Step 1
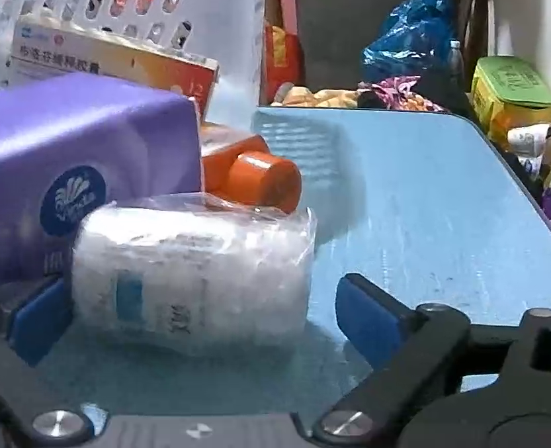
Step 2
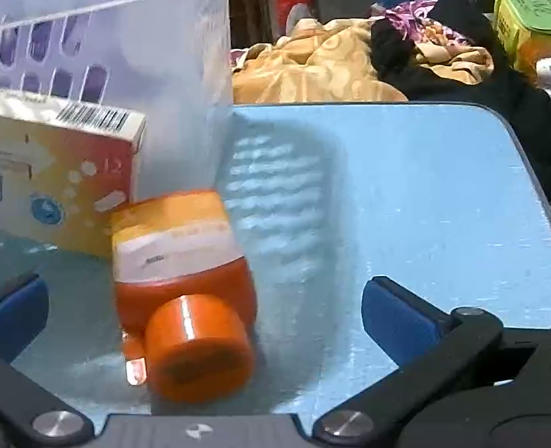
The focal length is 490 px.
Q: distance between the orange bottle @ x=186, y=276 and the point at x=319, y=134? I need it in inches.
approx. 7.0 inches
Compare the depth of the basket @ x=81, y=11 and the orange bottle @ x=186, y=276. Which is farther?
the basket
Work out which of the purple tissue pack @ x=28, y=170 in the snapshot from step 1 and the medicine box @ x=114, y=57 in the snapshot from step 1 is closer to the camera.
the purple tissue pack
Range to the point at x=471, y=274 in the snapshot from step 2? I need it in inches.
approx. 7.5 inches
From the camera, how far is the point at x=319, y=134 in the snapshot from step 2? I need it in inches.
approx. 11.4 inches
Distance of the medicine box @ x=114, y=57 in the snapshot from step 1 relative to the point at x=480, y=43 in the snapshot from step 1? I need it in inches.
approx. 60.6 inches
